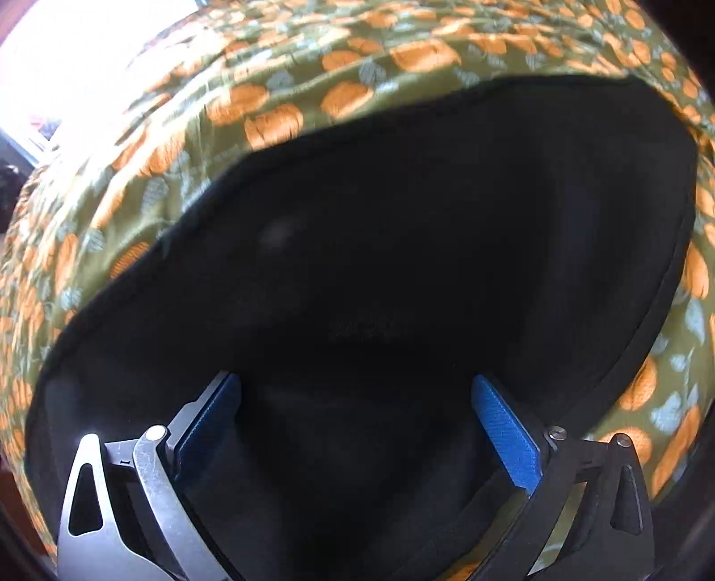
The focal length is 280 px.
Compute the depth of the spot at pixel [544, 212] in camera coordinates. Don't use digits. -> Ten centimetres
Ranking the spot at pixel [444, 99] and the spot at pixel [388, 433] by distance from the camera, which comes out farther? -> The spot at pixel [444, 99]
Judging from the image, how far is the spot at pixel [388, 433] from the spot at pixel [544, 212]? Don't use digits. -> Twelve centimetres
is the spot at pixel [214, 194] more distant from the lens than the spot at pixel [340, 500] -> Yes
